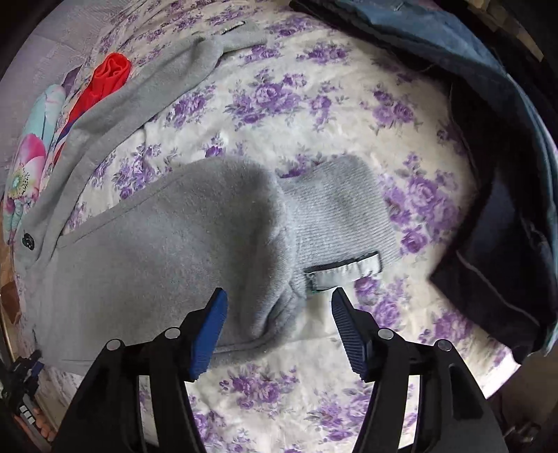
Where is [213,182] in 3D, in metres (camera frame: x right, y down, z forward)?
(-0.049, -0.040, 0.148)

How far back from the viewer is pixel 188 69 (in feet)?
0.568

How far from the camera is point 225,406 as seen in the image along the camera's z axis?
5.50 inches

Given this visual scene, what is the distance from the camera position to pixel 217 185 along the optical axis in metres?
0.148

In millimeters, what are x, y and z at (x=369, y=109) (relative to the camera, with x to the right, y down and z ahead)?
(75, -107, 146)

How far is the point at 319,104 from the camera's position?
0.510 feet

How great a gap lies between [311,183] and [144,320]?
6.92 inches

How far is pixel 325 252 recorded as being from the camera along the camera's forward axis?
0.128m

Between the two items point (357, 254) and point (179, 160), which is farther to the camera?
point (179, 160)

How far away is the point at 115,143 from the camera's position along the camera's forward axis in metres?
0.199

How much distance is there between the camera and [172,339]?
0.068 meters

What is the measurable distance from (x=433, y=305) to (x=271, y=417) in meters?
0.154

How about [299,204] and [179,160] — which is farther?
[179,160]

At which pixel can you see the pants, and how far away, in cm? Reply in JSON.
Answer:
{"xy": [167, 251], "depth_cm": 15.2}

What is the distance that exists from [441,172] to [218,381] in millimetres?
248

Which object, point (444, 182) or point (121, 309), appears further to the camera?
point (121, 309)

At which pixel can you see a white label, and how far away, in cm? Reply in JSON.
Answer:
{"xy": [344, 272], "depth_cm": 12.5}

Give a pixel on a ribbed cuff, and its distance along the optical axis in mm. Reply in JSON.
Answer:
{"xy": [342, 212], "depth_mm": 125}

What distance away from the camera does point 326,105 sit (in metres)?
0.154

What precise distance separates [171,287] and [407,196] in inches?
7.47
